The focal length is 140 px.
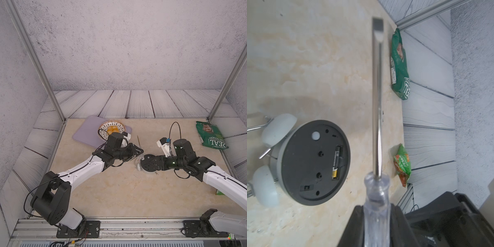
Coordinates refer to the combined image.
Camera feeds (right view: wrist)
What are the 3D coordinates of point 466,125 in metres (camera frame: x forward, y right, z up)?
(0.651, 0.457, -0.011)

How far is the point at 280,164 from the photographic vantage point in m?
0.16

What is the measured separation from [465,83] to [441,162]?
37.0cm

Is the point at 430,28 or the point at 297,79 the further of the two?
the point at 430,28

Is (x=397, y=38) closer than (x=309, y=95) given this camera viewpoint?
No

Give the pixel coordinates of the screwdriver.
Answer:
[376, 107]

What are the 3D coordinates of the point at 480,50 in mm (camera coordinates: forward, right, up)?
(607, 478, 298)

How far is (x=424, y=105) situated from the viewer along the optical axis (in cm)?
63.1

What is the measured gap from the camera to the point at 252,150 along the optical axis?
17.8 centimetres

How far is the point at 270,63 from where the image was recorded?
0.661ft

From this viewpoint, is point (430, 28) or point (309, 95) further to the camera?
point (430, 28)

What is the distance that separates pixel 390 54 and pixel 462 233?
0.55 meters

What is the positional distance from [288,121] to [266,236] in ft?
0.49

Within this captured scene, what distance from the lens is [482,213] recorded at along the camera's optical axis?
147mm

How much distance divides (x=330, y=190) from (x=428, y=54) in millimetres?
627

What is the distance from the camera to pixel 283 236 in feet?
0.66

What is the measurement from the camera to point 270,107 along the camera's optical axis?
198 mm

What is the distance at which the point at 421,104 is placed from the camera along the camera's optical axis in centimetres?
63.1
